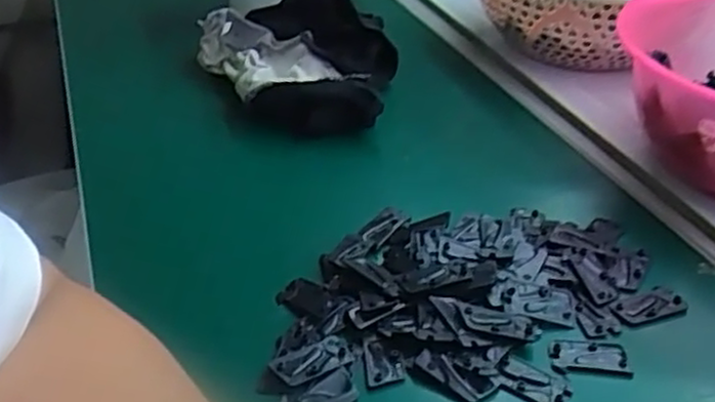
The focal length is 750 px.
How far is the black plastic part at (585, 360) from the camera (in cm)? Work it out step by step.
Edges: (548, 355), (627, 359)
True size: about 3.5 cm
Size in pixels = sqrt((627 - 548)^2 + (359 - 355)^2) = 79 px
Distance from the camera = focal length * true size / size in pixels = 750 * 3.5 / 79 = 33.2 cm
